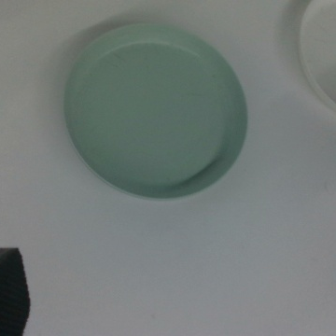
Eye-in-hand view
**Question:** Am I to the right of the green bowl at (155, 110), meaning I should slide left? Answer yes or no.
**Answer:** yes

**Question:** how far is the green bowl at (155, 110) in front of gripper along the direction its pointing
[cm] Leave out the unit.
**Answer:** 33.6

